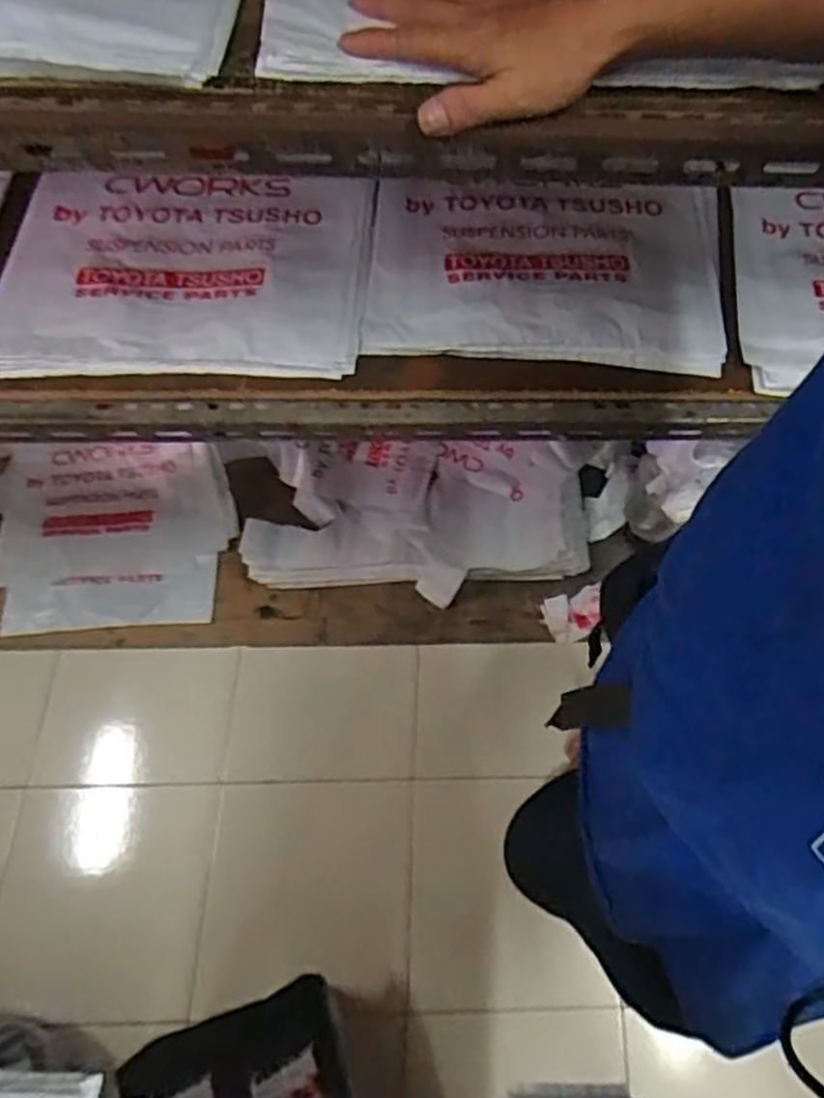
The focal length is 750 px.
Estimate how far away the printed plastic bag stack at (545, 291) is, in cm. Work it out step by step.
Endpoints: (368, 268), (721, 294)
True span ≈ 36.4 cm
Span in pixels = √((721 - 368)² + (294 - 268)²) = 354 px
Depth = focal length × true span / span in pixels = 750 × 36.4 / 354 = 77.1 cm
